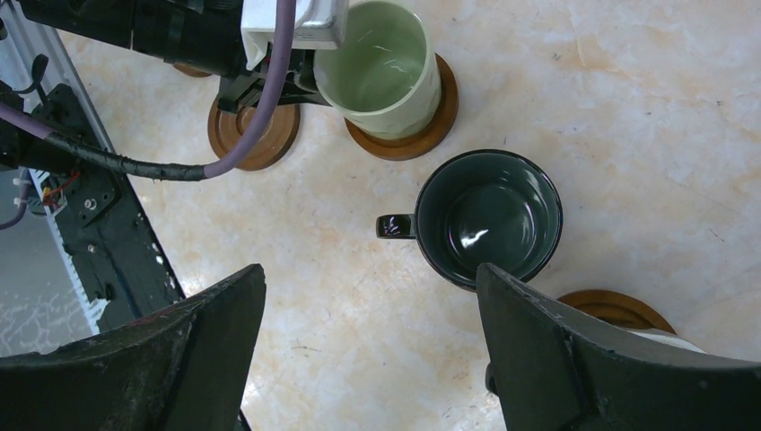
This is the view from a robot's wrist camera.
Among the dark green cup and the brown coaster at column 405, row 148, the end effector's fingertips are closer to the dark green cup.
